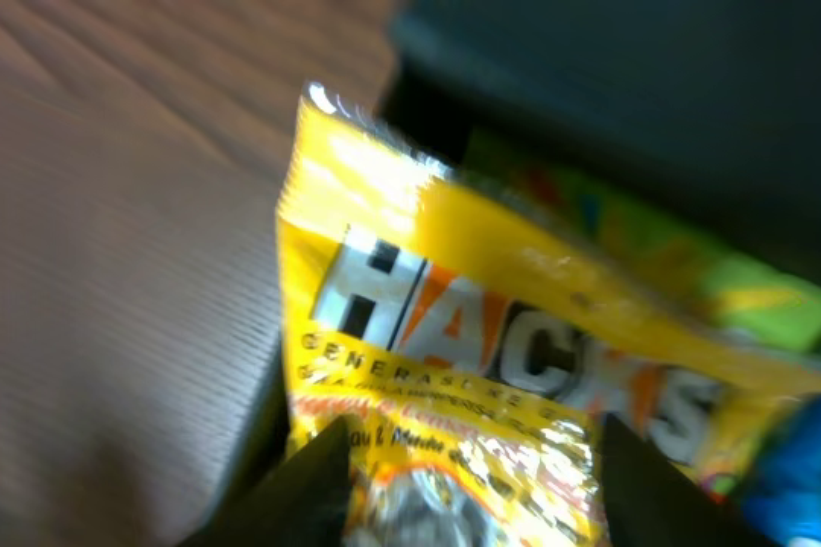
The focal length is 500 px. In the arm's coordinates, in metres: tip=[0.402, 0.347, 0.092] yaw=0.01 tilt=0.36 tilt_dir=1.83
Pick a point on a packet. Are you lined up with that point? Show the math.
Packet: at (470, 336)
Where the gripper would land: (470, 438)
Error right in the image ≈ 0.000 m
Error up in the image ≈ 0.022 m
Image right, in the arm's axes = (cos(yaw), sin(yaw)) = (cos(0.01), sin(0.01)) = (1.000, 0.010)
Image up, in the arm's axes = (-sin(yaw), cos(yaw)) = (-0.010, 1.000)
Move = error right × image right + error up × image up = 0.000 × (1.000, 0.010) + 0.022 × (-0.010, 1.000) = (0.000, 0.022) m
Target = tip + move = (0.402, 0.347) + (0.000, 0.022) = (0.402, 0.369) m
Distance to move = √(0.000² + 0.022²) = 0.022 m
Lined up (within 0.02 m)? 0.022 ≥ 0.02, so no
